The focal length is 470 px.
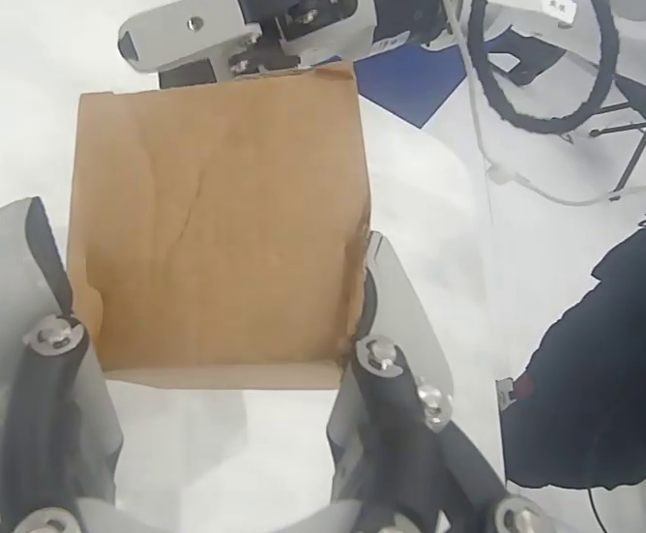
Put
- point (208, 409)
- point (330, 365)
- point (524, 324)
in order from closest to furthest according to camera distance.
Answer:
point (330, 365), point (208, 409), point (524, 324)

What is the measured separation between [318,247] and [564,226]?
2.344 meters

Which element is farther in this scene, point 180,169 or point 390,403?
point 180,169

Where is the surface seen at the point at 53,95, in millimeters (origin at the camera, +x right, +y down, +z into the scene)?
(-188, -122, 291)

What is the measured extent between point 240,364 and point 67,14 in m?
0.387

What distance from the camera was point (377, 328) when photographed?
0.347 ft

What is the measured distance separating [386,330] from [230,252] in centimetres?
4.1

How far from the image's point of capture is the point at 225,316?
109 mm

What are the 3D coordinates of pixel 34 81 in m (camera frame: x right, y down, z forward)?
(-0.203, -0.132, 0.289)

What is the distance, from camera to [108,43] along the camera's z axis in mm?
352

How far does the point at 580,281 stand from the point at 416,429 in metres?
2.151

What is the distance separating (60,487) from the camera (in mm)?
59

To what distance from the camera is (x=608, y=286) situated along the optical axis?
3.032 ft

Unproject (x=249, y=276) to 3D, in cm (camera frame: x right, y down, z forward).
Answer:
(-1.8, 0.2, 11.2)

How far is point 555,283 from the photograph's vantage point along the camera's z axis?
190.5 centimetres

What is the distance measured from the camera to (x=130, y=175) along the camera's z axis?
0.395ft

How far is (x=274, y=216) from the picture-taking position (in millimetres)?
119

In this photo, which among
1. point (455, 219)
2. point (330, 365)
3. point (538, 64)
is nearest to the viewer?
point (330, 365)

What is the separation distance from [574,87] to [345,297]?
4.006m

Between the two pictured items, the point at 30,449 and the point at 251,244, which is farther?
the point at 251,244

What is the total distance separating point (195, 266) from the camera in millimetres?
111

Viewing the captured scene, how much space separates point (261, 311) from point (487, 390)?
284 millimetres
